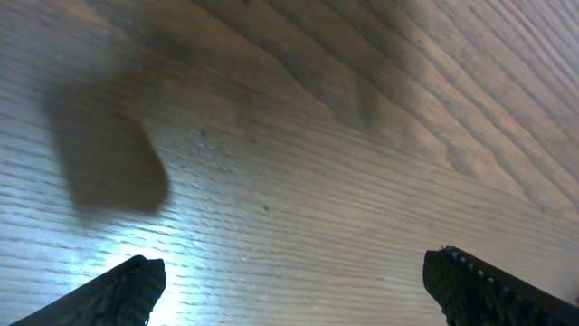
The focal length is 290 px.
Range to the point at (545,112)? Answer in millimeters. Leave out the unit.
195
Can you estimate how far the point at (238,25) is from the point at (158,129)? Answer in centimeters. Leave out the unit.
4.7
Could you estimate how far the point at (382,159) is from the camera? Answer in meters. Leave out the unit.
0.149
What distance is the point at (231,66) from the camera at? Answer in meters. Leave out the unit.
0.109
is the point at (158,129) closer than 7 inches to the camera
Yes.
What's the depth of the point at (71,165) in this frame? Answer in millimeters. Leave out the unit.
98
